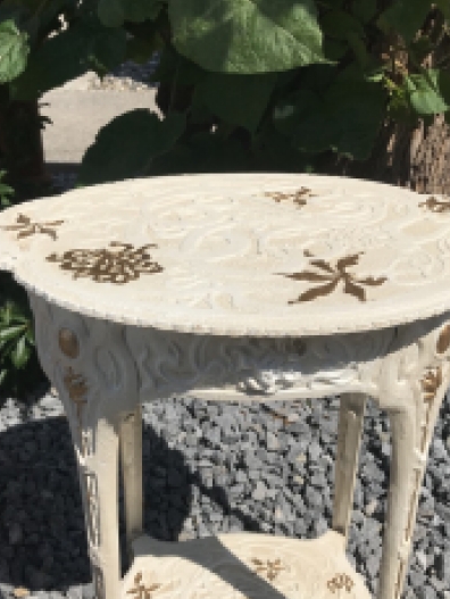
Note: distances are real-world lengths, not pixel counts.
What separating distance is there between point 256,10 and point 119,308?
0.66 metres

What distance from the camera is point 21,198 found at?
2149 millimetres

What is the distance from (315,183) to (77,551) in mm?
947

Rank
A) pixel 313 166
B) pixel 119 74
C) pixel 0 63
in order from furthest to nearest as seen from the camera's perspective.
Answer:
pixel 119 74 > pixel 313 166 > pixel 0 63

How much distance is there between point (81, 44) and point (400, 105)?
0.68 metres

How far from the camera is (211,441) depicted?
1.93m

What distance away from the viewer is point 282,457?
188 centimetres

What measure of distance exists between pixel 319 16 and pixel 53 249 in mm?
962

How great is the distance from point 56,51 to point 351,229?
0.80 metres

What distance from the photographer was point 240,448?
6.29ft

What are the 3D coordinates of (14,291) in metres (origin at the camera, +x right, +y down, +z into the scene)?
(-0.54, -0.02, 1.98)

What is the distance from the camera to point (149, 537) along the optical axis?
67.5 inches

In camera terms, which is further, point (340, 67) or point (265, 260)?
point (340, 67)

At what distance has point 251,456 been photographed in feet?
6.21

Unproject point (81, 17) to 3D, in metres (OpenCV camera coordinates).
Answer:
(-0.30, -0.59, 1.59)

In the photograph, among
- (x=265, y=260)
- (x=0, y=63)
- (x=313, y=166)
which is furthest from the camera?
(x=313, y=166)

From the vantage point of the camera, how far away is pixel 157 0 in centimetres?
147

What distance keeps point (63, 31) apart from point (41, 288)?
3.04 ft

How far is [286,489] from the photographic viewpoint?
72.3 inches

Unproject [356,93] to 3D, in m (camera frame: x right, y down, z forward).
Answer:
(0.27, -0.43, 1.60)

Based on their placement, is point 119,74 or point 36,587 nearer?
point 36,587

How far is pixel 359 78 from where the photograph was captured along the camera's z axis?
160 cm

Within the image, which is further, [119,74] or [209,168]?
[119,74]
